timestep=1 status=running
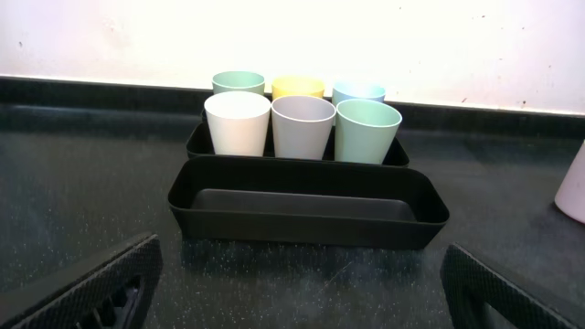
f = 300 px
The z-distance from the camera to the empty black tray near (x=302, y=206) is 332 mm.
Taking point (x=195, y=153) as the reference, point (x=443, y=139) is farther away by 124 mm.
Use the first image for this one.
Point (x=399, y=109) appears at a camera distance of 478 mm.
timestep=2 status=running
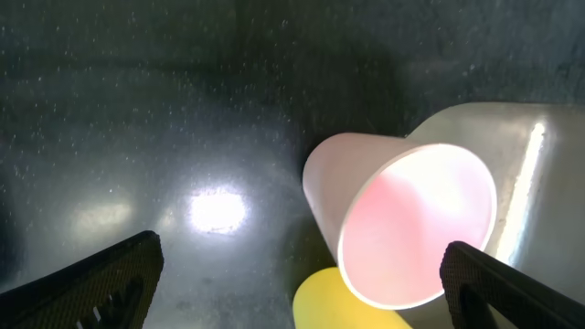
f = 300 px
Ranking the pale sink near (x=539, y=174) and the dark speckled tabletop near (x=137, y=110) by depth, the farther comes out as the pale sink.
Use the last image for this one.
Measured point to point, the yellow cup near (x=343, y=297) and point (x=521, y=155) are 204 mm apart.
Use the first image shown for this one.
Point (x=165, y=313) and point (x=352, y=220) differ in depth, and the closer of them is point (x=165, y=313).
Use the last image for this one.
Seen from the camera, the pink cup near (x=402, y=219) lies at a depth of 166 mm.
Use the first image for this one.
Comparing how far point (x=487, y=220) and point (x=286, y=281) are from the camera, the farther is point (x=487, y=220).
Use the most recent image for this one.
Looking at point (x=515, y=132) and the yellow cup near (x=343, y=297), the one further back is point (x=515, y=132).
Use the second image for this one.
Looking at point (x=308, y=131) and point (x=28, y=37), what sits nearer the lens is point (x=28, y=37).
